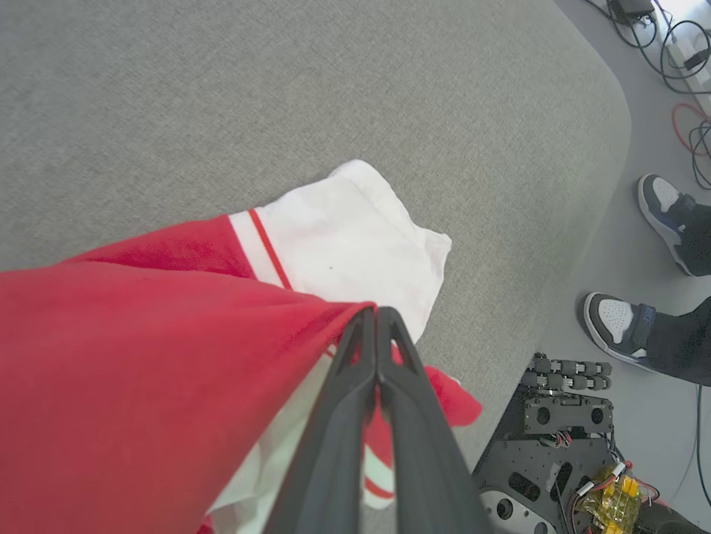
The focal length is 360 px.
[INFO] pixel 498,240 distance from lens: 29.0 centimeters.
[INFO] pixel 610,147 depth estimate: 35.6 centimeters.
[INFO] estimated depth of pixel 179,58: 23.3 centimeters.
[INFO] camera depth of pixel 621,38: 104.3 centimeters.
[INFO] distance from camera to pixel 62,156: 20.6 centimeters.
